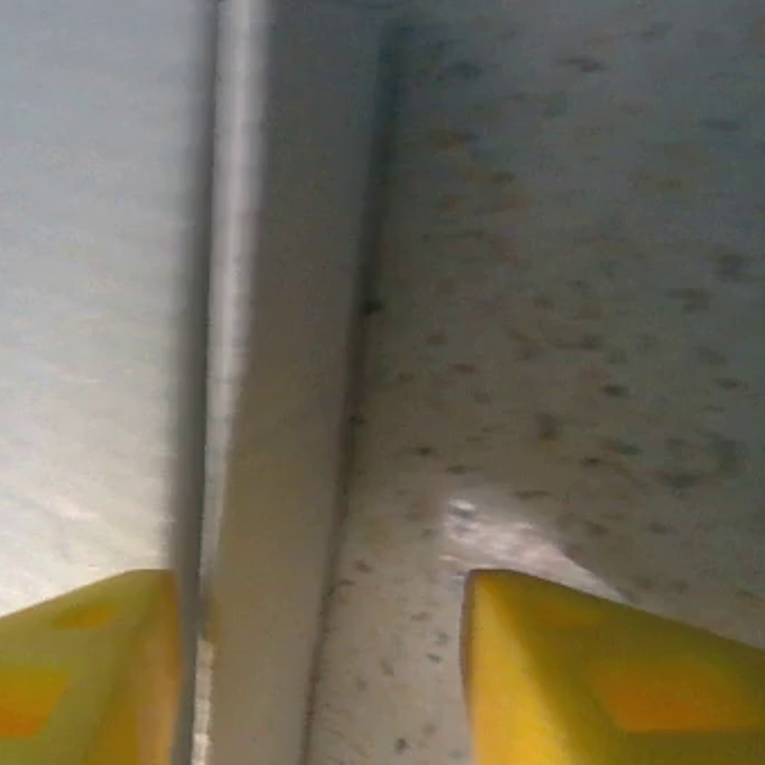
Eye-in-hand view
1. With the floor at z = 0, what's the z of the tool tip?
2.4 cm
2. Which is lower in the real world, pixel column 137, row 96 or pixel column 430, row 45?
pixel column 430, row 45
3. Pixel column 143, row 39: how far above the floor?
2.8 cm
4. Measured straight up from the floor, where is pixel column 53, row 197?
2.8 cm
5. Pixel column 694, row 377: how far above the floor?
0.0 cm
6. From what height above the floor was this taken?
9.5 cm
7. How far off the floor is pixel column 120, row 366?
2.8 cm
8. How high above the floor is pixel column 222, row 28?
2.7 cm
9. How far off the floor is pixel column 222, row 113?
2.7 cm
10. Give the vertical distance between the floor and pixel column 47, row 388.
2.8 cm
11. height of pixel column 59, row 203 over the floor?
2.8 cm
